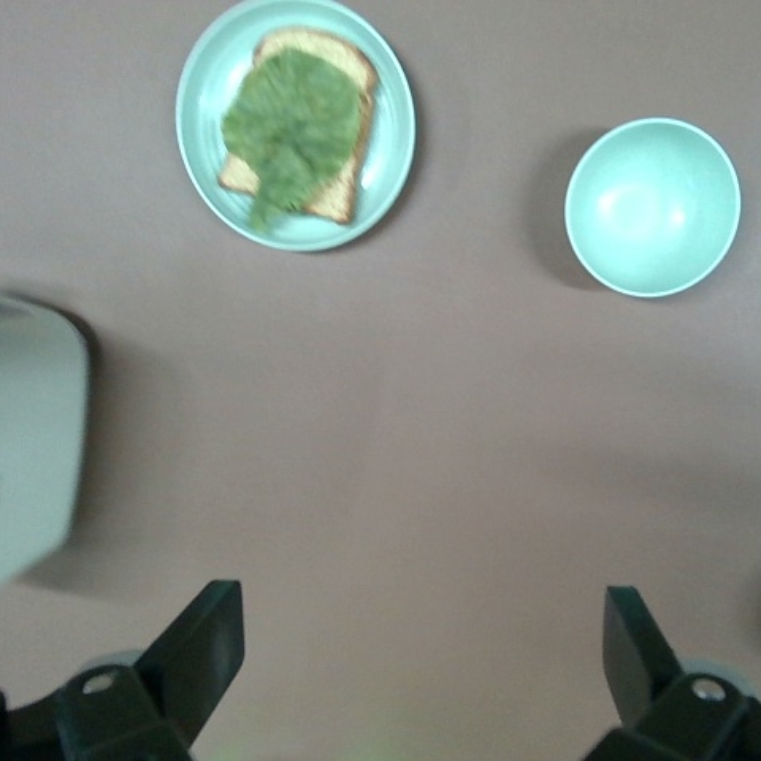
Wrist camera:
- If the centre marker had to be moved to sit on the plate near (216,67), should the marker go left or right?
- Left.
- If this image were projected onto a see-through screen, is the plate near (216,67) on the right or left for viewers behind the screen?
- Right.
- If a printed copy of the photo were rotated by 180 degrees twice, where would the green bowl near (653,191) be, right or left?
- Right.
